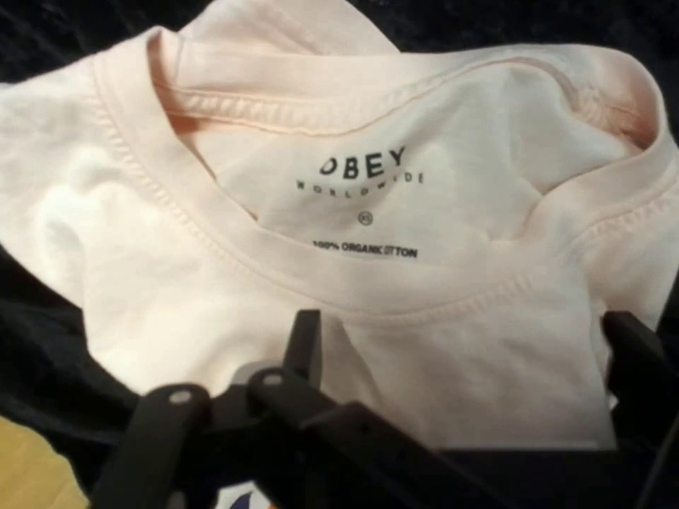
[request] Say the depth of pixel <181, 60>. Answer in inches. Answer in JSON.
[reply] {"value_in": 6.5}
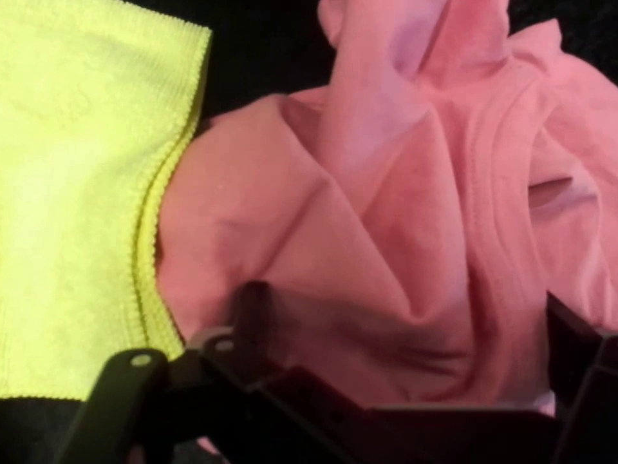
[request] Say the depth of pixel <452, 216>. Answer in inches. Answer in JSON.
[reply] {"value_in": 5.6}
